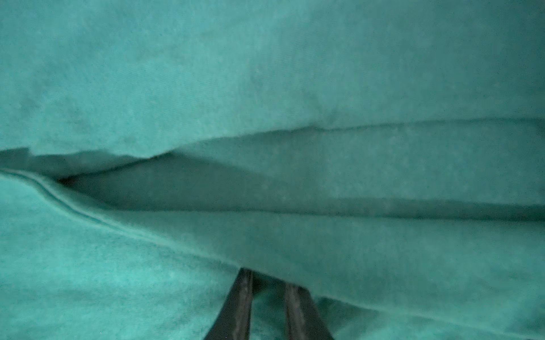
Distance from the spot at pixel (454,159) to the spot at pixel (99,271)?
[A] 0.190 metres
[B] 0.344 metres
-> [A]
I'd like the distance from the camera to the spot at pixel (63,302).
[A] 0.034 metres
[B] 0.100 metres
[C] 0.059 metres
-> [B]
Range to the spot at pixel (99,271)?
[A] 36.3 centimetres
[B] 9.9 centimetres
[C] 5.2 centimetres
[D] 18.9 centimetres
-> [B]
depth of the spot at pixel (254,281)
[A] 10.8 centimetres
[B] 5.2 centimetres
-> [A]
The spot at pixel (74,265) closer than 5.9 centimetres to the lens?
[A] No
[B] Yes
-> [A]
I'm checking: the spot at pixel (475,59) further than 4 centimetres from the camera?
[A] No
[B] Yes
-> [B]
